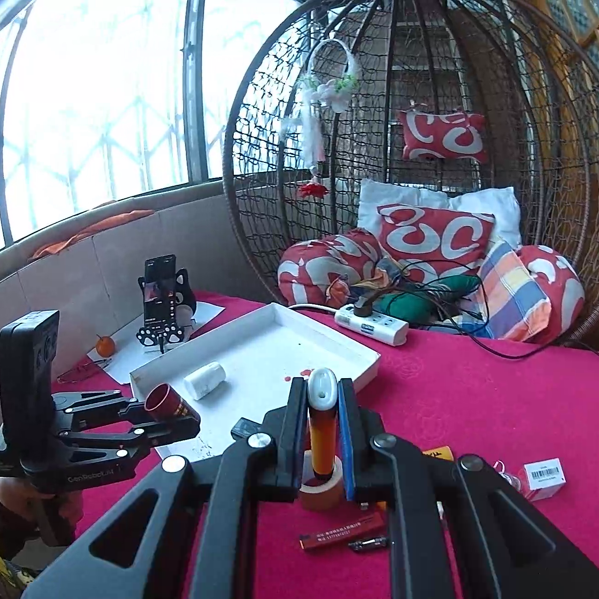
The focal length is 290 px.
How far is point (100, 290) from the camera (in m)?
0.496
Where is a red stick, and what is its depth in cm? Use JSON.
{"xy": [342, 534], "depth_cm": 19.7}
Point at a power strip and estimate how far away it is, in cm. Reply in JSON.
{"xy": [370, 324], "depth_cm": 47.5}
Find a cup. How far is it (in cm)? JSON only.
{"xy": [165, 403], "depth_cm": 18.0}
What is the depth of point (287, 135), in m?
0.713
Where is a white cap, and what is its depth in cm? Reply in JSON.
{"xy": [323, 390], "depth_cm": 11.7}
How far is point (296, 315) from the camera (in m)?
0.502
